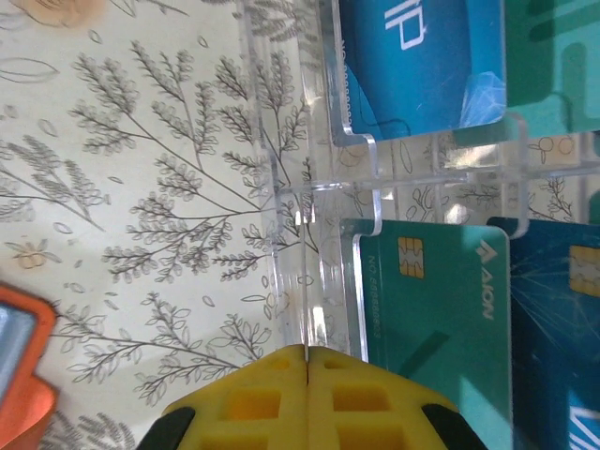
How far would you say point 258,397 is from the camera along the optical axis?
2.83 inches

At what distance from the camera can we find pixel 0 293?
0.445 ft

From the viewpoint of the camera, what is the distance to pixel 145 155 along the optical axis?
0.448ft

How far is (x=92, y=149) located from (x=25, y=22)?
0.155 ft

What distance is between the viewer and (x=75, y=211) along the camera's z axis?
5.38 inches

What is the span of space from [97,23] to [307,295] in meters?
0.128

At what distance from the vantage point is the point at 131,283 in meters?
0.143

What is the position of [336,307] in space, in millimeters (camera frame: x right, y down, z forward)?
(14, 34, 152)

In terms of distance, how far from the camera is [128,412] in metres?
0.150

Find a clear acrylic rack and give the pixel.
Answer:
(300,197)

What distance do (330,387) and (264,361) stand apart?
0.018 metres

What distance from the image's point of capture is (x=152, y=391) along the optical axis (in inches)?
5.88

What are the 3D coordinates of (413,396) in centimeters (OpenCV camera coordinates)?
(2.0, 3.1, 6.5)

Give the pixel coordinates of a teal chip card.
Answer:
(431, 291)

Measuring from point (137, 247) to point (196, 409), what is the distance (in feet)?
0.308

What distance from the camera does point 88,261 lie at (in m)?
0.140

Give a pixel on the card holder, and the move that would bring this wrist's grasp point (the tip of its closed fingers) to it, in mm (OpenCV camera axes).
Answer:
[19, 365], offset (-109, 18, 45)
